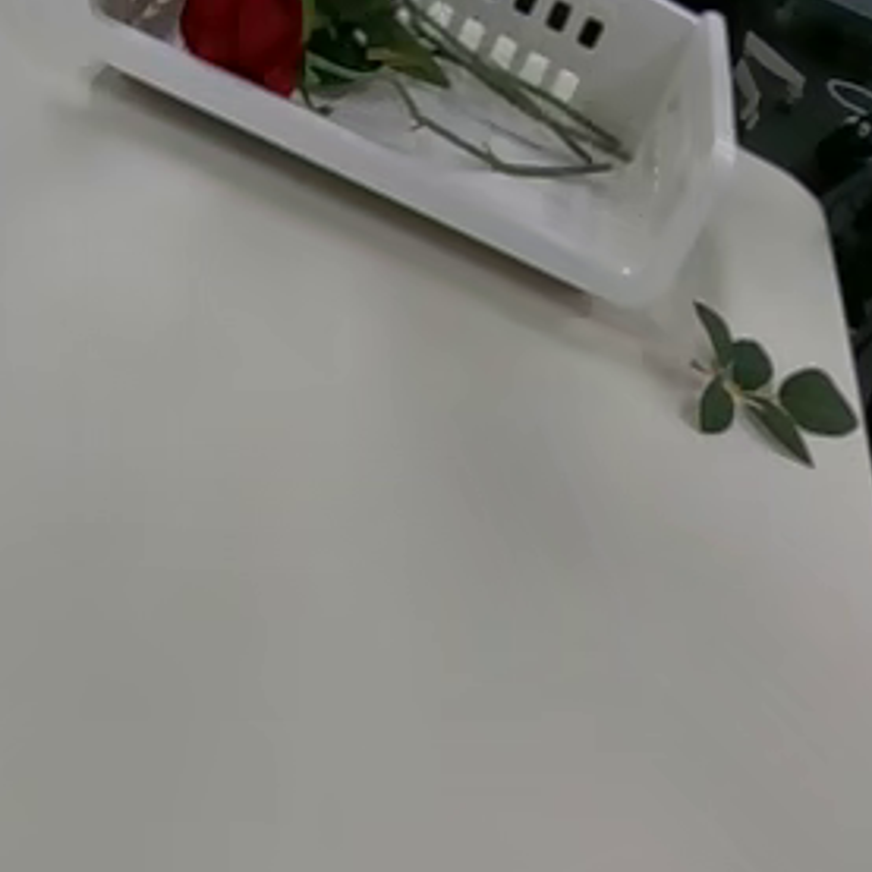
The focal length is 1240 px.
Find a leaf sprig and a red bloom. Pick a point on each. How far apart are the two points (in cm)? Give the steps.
Leaf sprig: at (735, 373), depth ≈ 77.1 cm
Red bloom: at (259, 23), depth ≈ 67.9 cm
Gap across the image ≈ 32.5 cm
Depth gap = 77.1 - 67.9 = 9.2 cm
Total distance = √(gap across the image² + depth gap²) = √(32.5² + 9.2²) = 33.8 cm
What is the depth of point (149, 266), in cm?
58.6
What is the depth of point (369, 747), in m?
0.46
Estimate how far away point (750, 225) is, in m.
0.96
